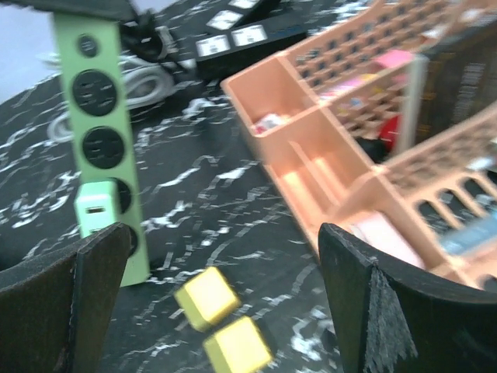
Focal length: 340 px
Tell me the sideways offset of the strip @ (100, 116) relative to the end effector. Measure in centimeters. left: 10.7
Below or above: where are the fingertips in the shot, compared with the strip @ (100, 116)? below
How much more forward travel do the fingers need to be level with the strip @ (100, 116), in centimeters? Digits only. 14.6
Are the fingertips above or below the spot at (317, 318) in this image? above
